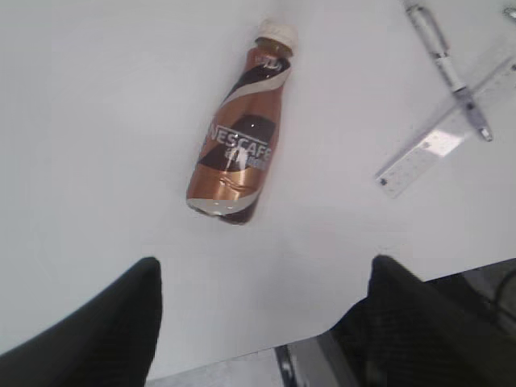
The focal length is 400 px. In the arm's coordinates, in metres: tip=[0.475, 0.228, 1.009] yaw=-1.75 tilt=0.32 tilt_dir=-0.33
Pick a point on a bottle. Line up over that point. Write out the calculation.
Bottle: at (228, 177)
Where the gripper would land: (250, 209)
Error right in the picture ≈ -0.017 m
Error up in the picture ≈ 0.025 m
Picture right, in the arm's axes = (cos(yaw), sin(yaw)) = (cos(-1.75), sin(-1.75)) = (-0.178, -0.984)
Picture up, in the arm's axes = (-sin(yaw), cos(yaw)) = (0.984, -0.178)
Move = error right · picture right + error up · picture up = -0.017 · (-0.178, -0.984) + 0.025 · (0.984, -0.178) = (0.028, 0.012) m
Target = tip + move = (0.475, 0.228) + (0.028, 0.012) = (0.503, 0.240) m
Distance to move = √(0.028² + 0.012²) = 0.030 m
Already lined up (within 0.02 m)? 0.030 ≥ 0.02, so no
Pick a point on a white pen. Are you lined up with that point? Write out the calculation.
White pen: at (420, 15)
Where the gripper would land: (250, 209)
Error right in the picture ≈ 0.147 m
Error up in the picture ≈ 0.165 m
Picture right, in the arm's axes = (cos(yaw), sin(yaw)) = (cos(-1.75), sin(-1.75)) = (-0.178, -0.984)
Picture up, in the arm's axes = (-sin(yaw), cos(yaw)) = (0.984, -0.178)
Move = error right · picture right + error up · picture up = 0.147 · (-0.178, -0.984) + 0.165 · (0.984, -0.178) = (0.136, -0.174) m
Target = tip + move = (0.475, 0.228) + (0.136, -0.174) = (0.611, 0.054) m
Distance to move = √(0.136² + (-0.174)²) = 0.221 m
Lined up (within 0.02 m)? 0.221 ≥ 0.02, so no
